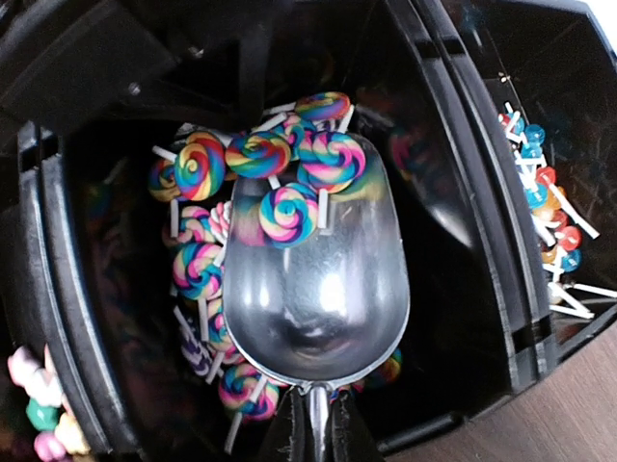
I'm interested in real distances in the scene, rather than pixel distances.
Between point <204, 333> and point <279, 86>, what's the distance? Answer in a sentence.
=> I get 10.6 cm.
Between point <468, 153> and point <483, 213>, what's the distance? Answer in a sentence.
=> I get 1.7 cm.
Between point <500, 385> and point <101, 348>, what's the distance? Answer in a sentence.
=> I get 11.3 cm.
depth of point <204, 333>
Tell me briefly.
=> Depth: 12.3 cm.
